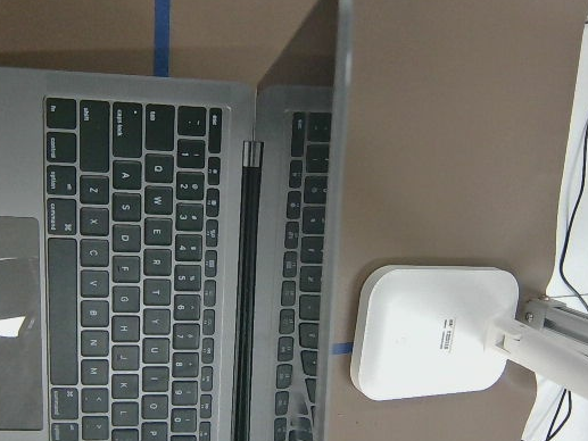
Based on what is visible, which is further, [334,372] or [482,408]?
[482,408]

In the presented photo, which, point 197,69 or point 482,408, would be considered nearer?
point 197,69

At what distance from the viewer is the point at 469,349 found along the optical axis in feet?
1.60

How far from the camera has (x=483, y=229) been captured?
19.62 inches

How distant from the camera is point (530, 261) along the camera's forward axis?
0.53m

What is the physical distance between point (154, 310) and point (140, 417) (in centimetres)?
7.0

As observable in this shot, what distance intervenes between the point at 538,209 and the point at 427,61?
0.19m

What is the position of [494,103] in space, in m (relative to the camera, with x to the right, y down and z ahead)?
(0.178, -0.103, 0.480)

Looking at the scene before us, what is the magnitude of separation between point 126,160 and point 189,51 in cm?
10.5

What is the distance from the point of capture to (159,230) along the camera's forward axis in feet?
1.00

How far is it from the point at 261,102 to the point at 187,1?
11.6 cm

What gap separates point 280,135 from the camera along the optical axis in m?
0.24

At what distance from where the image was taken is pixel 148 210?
0.991ft

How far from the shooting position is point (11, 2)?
0.31 metres

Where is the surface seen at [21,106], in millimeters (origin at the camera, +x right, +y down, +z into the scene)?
(-147, -62, 281)

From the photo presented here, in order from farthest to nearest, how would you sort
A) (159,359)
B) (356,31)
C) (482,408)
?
(482,408), (356,31), (159,359)

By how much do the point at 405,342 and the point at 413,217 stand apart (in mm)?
109

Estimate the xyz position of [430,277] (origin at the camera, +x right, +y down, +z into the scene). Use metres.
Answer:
(0.118, 0.050, 0.460)

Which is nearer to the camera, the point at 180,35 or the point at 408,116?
the point at 180,35

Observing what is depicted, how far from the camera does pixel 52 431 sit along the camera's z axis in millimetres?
313

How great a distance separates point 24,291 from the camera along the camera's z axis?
300 millimetres

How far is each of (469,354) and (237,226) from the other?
289mm

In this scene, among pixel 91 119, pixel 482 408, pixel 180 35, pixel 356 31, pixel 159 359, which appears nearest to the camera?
pixel 91 119
